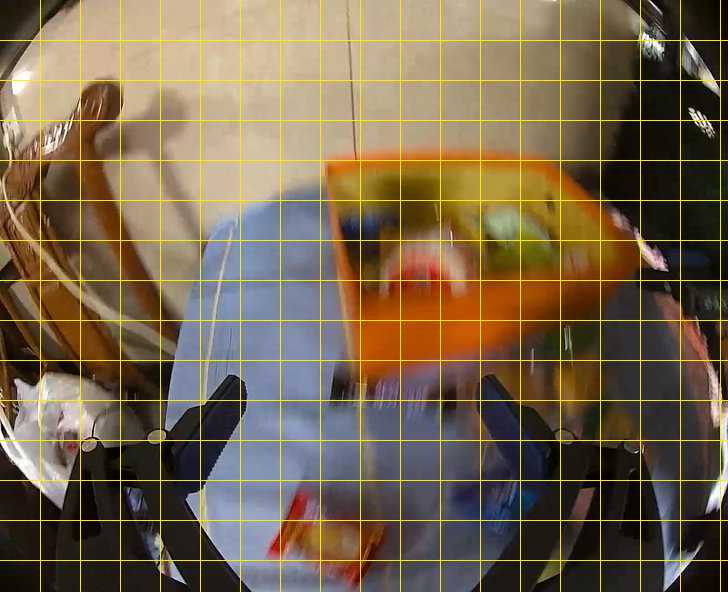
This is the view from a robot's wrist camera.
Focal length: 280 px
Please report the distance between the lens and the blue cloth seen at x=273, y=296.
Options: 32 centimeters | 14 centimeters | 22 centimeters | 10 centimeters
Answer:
32 centimeters
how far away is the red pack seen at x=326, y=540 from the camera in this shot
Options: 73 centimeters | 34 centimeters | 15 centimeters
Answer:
15 centimeters
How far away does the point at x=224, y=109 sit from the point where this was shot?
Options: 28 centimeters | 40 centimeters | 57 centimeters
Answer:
28 centimeters
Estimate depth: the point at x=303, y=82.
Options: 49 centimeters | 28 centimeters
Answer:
28 centimeters
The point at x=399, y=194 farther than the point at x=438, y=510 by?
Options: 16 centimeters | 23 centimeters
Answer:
16 centimeters
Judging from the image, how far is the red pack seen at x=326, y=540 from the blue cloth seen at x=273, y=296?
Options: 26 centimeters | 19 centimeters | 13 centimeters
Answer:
26 centimeters
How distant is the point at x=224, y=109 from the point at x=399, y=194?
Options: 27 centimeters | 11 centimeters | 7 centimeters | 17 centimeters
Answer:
27 centimeters
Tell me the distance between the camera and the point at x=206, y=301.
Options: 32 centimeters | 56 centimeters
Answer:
32 centimeters
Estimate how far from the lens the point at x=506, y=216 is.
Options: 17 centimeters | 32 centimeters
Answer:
32 centimeters
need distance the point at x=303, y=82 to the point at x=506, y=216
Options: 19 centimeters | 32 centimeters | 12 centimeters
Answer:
32 centimeters
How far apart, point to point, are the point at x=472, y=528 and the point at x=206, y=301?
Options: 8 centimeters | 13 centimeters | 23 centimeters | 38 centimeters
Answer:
38 centimeters
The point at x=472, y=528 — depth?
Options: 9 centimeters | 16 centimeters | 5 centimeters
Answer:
16 centimeters
